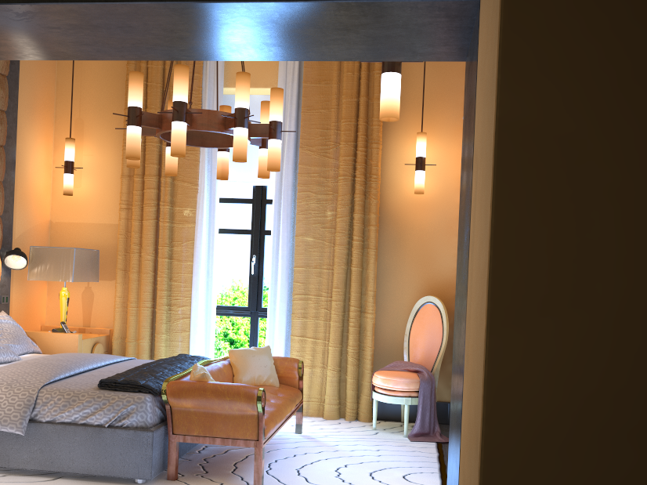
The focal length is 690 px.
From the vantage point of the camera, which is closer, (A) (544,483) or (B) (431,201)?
(A) (544,483)

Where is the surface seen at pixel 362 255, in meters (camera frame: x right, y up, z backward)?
(0.34, -0.11, -6.16)

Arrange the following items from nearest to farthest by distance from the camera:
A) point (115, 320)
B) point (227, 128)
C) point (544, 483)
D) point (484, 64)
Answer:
point (544, 483) < point (484, 64) < point (227, 128) < point (115, 320)

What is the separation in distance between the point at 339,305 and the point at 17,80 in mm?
3407

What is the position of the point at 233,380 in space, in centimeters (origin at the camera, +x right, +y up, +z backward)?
(-69, -105, -526)

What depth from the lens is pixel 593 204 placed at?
1.47 m

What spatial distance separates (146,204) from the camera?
252 inches

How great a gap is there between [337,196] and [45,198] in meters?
2.81

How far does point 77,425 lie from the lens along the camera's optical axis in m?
4.04

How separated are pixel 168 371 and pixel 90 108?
129 inches

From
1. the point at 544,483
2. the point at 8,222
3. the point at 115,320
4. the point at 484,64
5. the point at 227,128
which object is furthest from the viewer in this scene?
the point at 115,320

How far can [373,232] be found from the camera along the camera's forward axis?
20.1 ft

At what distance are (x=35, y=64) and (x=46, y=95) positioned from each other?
31cm

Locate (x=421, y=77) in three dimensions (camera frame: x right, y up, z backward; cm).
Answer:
(89, 148, -636)

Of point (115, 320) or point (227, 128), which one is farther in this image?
point (115, 320)

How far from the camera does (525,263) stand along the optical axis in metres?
1.48

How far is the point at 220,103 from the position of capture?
6502 mm

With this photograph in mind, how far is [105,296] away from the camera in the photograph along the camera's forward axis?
6647 millimetres

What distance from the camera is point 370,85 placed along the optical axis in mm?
6268

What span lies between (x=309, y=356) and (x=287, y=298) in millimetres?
566

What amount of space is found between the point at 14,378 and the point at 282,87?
11.4ft

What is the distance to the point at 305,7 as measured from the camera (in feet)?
7.20
